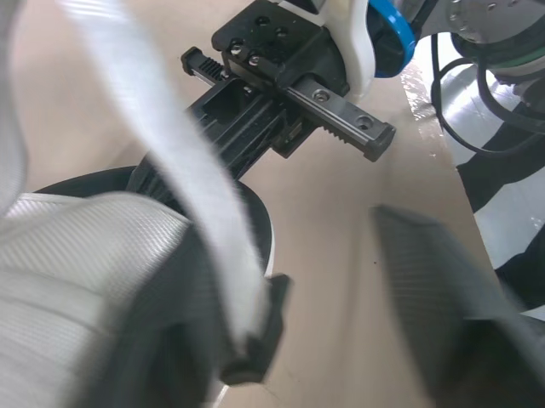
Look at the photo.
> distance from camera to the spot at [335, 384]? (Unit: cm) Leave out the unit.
17.1
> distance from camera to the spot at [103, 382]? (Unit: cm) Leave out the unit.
6.1
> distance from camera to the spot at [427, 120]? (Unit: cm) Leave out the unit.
30.2
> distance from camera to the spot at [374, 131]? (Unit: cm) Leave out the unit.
11.5
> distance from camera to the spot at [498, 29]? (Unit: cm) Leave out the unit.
19.5
